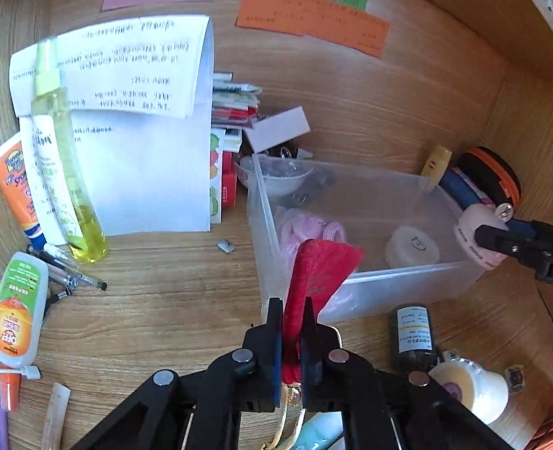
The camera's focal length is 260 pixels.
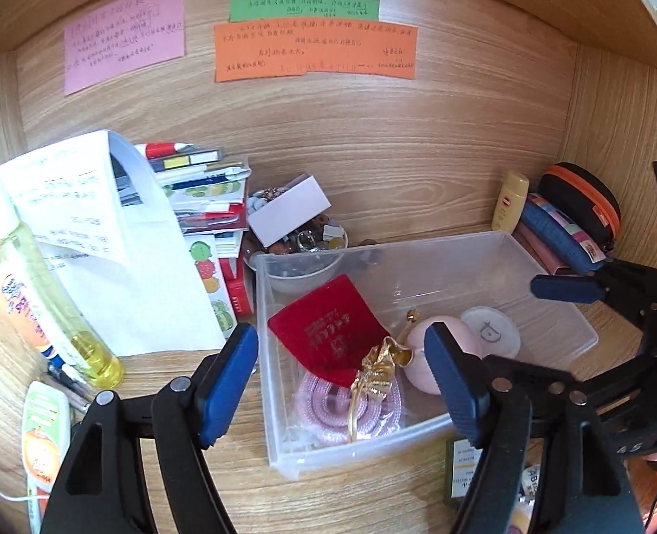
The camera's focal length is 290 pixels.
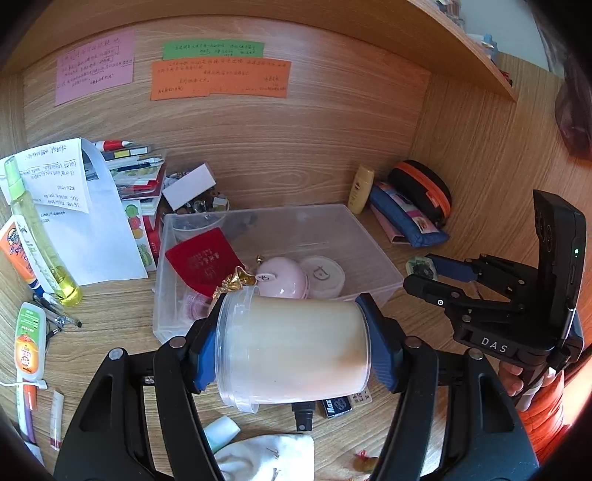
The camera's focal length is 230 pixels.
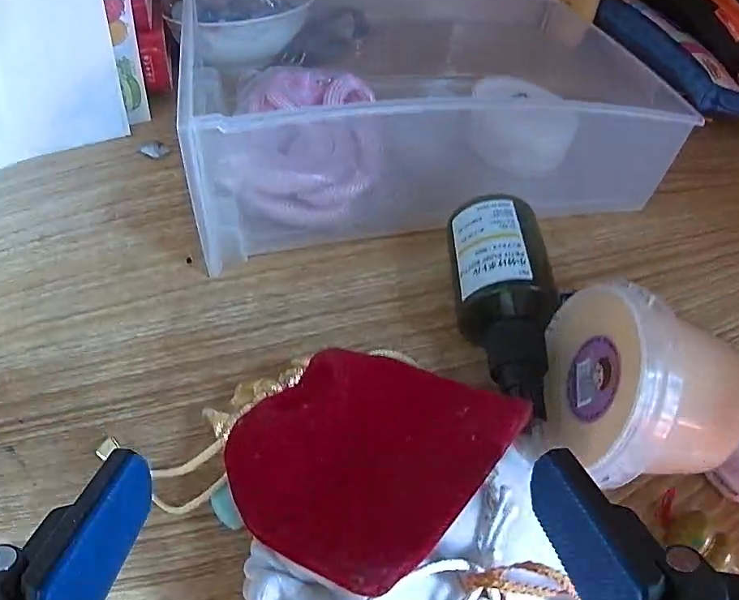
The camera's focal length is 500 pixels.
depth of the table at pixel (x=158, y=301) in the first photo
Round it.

8 in

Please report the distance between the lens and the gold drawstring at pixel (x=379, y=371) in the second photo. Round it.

7 in

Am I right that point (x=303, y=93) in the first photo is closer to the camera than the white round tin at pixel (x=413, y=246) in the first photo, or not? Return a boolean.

False

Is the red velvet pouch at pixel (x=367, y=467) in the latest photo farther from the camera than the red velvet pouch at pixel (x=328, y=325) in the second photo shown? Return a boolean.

False

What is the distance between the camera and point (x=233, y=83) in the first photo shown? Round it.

9 in

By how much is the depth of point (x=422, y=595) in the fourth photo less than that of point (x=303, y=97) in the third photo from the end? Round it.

6 in

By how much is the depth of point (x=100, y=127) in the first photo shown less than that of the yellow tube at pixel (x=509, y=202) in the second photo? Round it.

6 in

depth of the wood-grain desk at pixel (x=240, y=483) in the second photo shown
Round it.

6 in

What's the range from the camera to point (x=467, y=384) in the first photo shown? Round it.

5 in

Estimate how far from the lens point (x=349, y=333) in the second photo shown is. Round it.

8 in

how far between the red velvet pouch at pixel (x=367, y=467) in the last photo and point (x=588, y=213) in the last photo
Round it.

8 in

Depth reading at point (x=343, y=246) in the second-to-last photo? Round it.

14 in

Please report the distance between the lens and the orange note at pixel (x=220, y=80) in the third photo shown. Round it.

10 in

